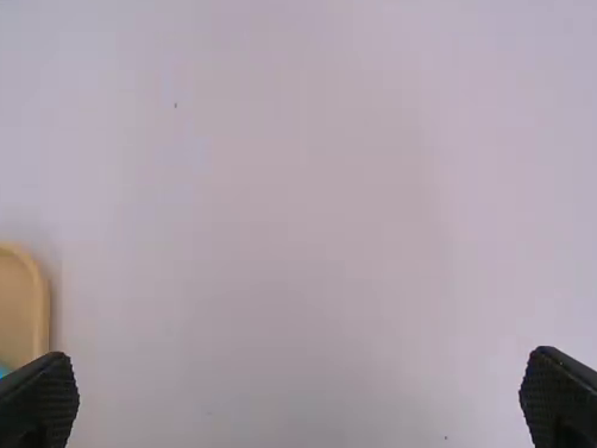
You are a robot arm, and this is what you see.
Q: Quick check: how far is pixel x=326, y=159 from pixel x=201, y=210 in cm?
A: Approximately 6.4 cm.
Q: camera to pixel x=532, y=414 distance pls
I need it in cm.
A: Approximately 9.3 cm.
Q: nearer the camera? pixel x=202, y=64 or pixel x=326, y=159
A: Pixel x=326, y=159.
Q: Find the depth of pixel x=174, y=191. I need it in cm.
A: Approximately 22.5 cm.
